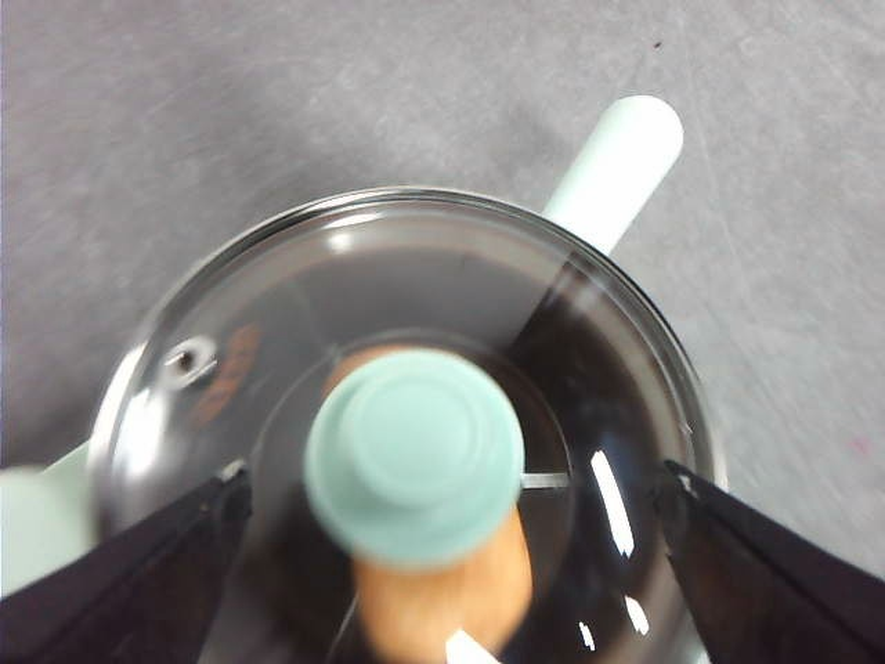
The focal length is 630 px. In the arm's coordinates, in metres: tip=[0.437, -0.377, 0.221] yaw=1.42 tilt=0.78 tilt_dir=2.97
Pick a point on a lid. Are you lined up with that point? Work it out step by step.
Lid: pixel (228, 372)
Where the gripper would land if lowered straight down: (457, 484)
Error right in the image ≈ -0.065 m
Error up in the image ≈ 0.041 m
Image right, in the arm's axes = (cos(yaw), sin(yaw)) = (cos(1.42), sin(1.42)) = (0.150, 0.989)
Image up, in the arm's axes = (-sin(yaw), cos(yaw)) = (-0.989, 0.150)
Move = error right · image right + error up · image up = -0.065 · (0.150, 0.989) + 0.041 · (-0.989, 0.150) = (-0.050, -0.058) m
Target = tip + move = (0.437, -0.377) + (-0.050, -0.058) = (0.387, -0.435) m
Length of the move = √((-0.050)² + (-0.058)²) = 0.077 m
Lined up (within 0.02 m)? 0.077 ≥ 0.02, so no
